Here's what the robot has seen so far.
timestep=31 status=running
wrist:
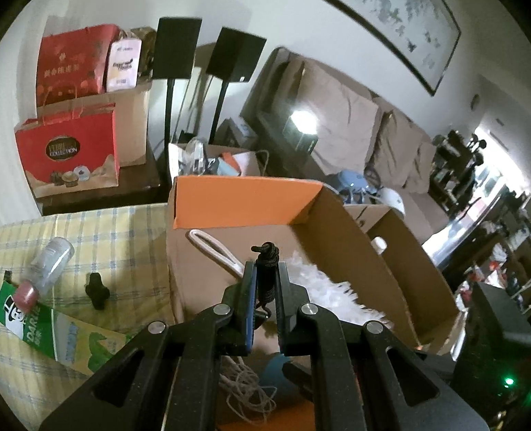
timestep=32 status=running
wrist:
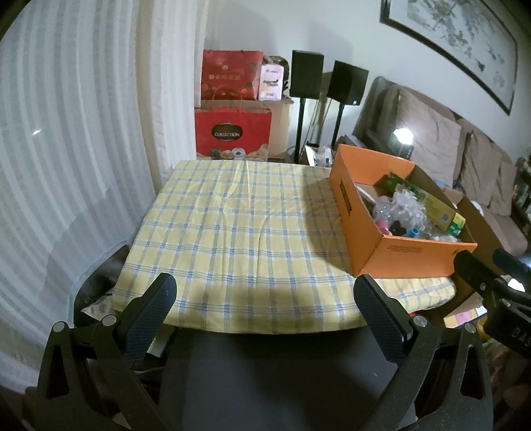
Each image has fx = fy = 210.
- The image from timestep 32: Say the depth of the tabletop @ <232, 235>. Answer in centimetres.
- Approximately 33.7 centimetres
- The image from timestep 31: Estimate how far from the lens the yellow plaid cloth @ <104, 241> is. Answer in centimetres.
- Approximately 23.4 centimetres
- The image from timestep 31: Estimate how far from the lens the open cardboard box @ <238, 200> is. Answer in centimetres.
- Approximately 29.9 centimetres
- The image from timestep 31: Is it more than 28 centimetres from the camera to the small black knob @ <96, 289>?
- No
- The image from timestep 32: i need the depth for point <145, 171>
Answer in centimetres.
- Approximately 48.2 centimetres
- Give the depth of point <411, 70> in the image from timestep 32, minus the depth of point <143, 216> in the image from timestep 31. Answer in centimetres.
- 56.3 centimetres
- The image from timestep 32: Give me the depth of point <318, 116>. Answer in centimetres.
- Approximately 114.5 centimetres
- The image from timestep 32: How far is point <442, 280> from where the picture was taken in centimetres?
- Approximately 28.4 centimetres
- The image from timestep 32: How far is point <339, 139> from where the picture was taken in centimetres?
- Approximately 122.6 centimetres
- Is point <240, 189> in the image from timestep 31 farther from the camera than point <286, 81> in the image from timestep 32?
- No
